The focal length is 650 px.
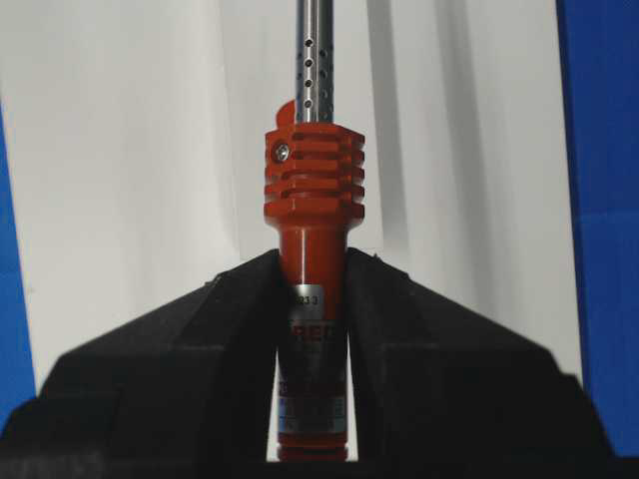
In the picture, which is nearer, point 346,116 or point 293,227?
point 293,227

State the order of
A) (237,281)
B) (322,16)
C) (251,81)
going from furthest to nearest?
(251,81) → (322,16) → (237,281)

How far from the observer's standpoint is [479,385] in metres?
0.072

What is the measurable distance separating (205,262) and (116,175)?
50 millimetres

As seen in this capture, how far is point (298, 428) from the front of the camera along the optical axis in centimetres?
14.2

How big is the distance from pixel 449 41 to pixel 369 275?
7.16 inches

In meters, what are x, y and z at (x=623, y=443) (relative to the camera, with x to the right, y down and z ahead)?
(0.135, 0.085, 0.283)

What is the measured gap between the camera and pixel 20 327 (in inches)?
10.26

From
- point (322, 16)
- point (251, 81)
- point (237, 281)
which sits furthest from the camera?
point (251, 81)

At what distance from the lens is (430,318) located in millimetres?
95

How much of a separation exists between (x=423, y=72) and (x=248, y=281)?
18.1 cm

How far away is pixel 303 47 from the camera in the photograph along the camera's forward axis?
0.507ft

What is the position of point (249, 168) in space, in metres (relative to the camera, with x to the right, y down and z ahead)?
(-0.025, -0.031, 0.248)

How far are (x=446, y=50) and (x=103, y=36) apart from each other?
0.459 feet

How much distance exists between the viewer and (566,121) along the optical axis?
0.275 m

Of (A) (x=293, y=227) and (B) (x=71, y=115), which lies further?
(B) (x=71, y=115)

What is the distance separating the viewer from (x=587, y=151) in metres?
0.276

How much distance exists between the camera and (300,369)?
0.143 m

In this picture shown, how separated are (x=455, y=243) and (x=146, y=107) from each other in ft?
0.454

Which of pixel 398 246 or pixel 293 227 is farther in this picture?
pixel 398 246

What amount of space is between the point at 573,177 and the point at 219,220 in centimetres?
15.1

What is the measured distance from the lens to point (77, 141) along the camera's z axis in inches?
10.14

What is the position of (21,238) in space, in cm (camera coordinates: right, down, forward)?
(-11.6, -0.4, 25.6)
